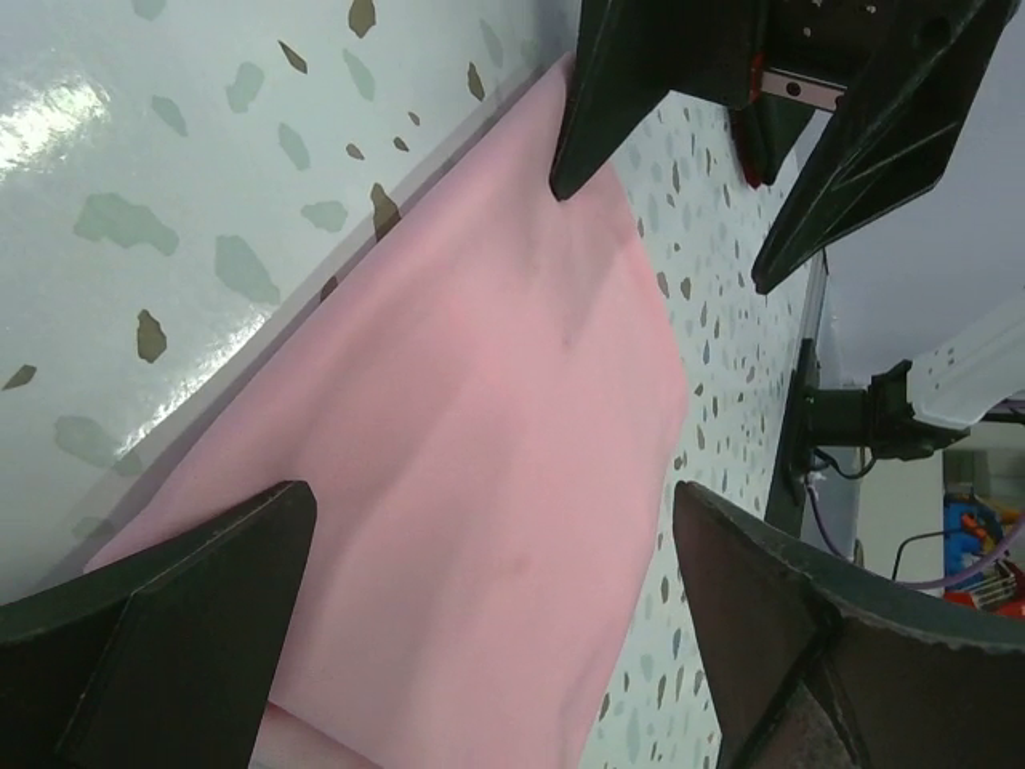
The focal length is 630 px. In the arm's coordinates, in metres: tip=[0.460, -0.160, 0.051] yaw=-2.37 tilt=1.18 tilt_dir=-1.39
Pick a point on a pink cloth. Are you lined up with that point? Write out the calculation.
Pink cloth: at (474, 407)
Going straight down, the gripper lands at: (396, 482)
Error right in the image ≈ 0.032 m
Error up in the image ≈ 0.020 m
Image right, in the arm's axes = (cos(yaw), sin(yaw)) = (cos(-2.37), sin(-2.37)) = (-0.717, -0.697)
Image up, in the arm's axes = (-sin(yaw), cos(yaw)) = (0.697, -0.717)
Move = error right · image right + error up · image up = 0.032 · (-0.717, -0.697) + 0.020 · (0.697, -0.717) = (-0.009, -0.037) m
Goal = tip + move = (0.460, -0.160) + (-0.009, -0.037) = (0.451, -0.197) m
Length of the move = √((-0.009)² + (-0.037)²) = 0.038 m
Lined up (within 0.02 m)? 0.038 ≥ 0.02, so no
